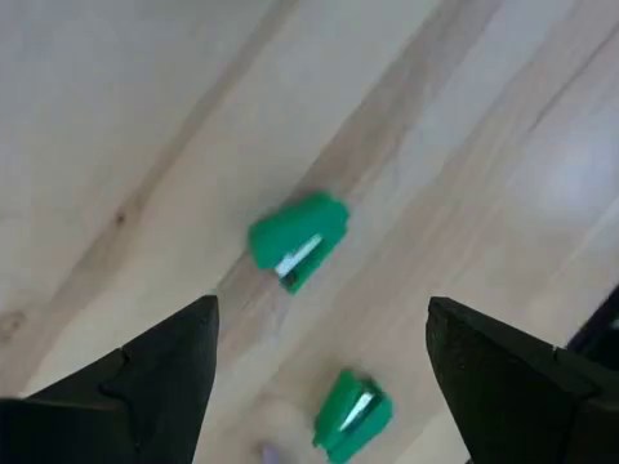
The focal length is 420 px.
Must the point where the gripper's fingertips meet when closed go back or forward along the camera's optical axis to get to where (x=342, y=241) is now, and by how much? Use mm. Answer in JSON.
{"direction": "forward", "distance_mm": 68}

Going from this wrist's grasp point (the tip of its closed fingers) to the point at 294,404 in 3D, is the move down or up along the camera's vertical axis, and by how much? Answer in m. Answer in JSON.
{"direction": "down", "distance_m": 0.059}

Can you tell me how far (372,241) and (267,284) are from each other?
4.9 centimetres

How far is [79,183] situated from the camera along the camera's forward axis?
13.8 cm

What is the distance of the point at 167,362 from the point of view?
0.228 ft

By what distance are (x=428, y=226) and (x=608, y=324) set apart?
0.468 feet

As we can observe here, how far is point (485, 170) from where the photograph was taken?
0.633ft

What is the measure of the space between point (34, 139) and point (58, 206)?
23mm

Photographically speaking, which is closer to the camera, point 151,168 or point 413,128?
point 151,168

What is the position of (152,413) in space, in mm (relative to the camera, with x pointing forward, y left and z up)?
(64, 25, -29)

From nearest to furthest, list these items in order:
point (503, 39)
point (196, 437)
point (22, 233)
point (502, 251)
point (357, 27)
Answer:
point (196, 437) < point (22, 233) < point (357, 27) < point (503, 39) < point (502, 251)

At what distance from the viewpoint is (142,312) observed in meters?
0.16

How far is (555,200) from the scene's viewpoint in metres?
0.21

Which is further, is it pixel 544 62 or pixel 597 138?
pixel 597 138

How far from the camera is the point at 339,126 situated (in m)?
0.16

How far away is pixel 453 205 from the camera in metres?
0.19

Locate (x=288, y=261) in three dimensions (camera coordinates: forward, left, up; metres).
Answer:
(0.154, 0.008, -0.011)

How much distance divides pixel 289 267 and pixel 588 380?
0.342ft

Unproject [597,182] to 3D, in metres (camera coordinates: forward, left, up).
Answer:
(0.217, -0.144, 0.025)

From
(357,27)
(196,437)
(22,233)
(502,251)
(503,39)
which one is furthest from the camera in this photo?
(502,251)

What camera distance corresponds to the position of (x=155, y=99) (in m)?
0.14

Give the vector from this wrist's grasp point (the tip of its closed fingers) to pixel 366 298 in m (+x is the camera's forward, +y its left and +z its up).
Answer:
(0.080, -0.023, -0.010)

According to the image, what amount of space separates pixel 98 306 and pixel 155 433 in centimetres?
10.1

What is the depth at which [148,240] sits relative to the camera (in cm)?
15.1

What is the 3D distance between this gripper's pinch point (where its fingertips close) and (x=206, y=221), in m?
0.07
